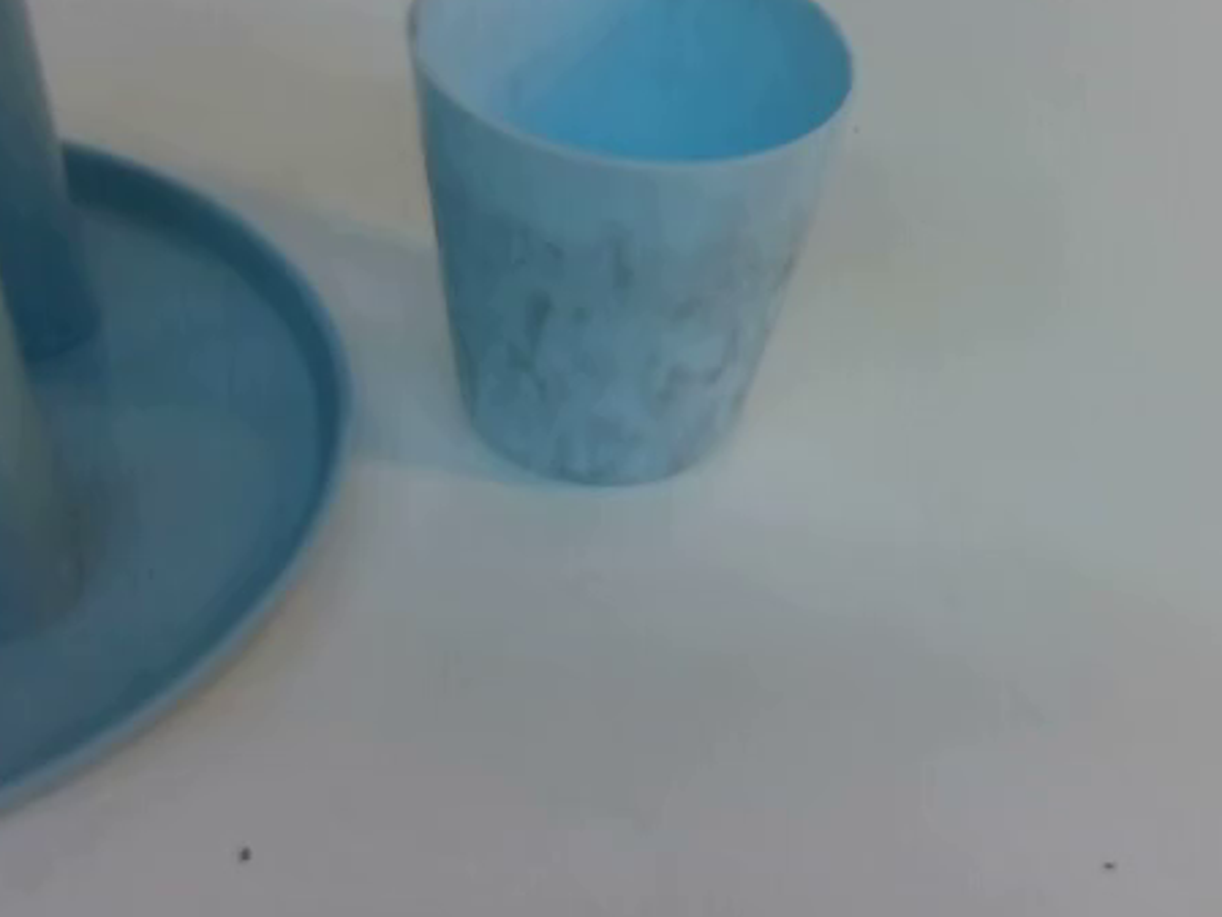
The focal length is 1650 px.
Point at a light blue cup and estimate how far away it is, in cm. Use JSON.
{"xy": [635, 93], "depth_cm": 32.7}
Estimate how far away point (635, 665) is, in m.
0.29
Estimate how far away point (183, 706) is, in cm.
27.3
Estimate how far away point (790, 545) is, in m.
0.32
